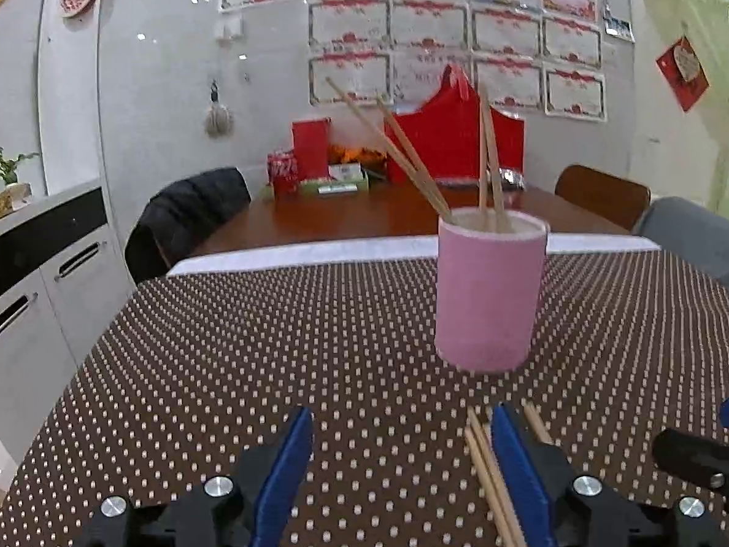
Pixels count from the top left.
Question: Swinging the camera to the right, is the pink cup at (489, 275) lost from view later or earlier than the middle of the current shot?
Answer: Later.

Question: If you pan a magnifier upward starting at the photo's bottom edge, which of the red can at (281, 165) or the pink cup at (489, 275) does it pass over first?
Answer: The pink cup.

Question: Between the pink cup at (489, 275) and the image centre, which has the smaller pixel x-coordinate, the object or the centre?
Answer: The centre.

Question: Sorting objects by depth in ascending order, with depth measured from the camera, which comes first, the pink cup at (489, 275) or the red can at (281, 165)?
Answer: The pink cup.

